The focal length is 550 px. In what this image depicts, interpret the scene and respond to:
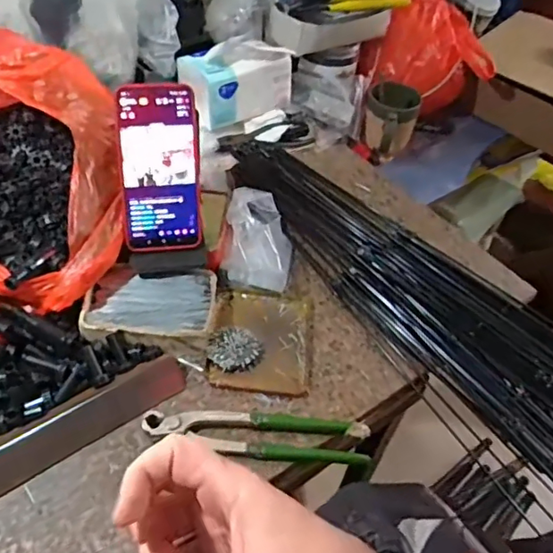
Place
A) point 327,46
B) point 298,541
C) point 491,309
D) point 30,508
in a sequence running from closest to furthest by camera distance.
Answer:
point 298,541, point 30,508, point 491,309, point 327,46

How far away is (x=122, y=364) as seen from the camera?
0.525 metres

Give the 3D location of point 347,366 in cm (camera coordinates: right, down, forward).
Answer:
(7.3, 9.1, 57.2)

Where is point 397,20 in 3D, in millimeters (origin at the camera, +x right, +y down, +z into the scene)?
(201, -427, 895)

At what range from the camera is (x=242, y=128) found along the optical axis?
0.807 meters

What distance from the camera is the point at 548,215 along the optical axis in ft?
4.587

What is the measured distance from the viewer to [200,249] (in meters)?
0.580

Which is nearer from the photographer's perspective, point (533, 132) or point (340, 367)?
point (340, 367)

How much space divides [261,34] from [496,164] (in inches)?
22.42

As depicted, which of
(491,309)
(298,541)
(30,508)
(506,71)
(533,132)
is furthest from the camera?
(506,71)

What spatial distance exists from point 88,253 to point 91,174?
0.079 metres

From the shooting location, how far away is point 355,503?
0.311 metres

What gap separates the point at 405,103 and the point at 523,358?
51.7 centimetres

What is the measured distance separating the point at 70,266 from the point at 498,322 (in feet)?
1.467

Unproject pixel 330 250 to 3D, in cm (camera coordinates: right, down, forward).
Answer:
(6.4, -3.3, 66.1)

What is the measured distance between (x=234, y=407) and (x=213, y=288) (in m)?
0.129

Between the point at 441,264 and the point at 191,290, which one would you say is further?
the point at 441,264

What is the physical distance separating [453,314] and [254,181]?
30.2 centimetres

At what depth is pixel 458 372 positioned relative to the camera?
22.34 inches

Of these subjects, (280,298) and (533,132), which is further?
(533,132)

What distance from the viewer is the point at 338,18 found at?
2.761 feet

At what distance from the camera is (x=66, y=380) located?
497mm

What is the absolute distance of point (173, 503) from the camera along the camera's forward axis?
0.279 m
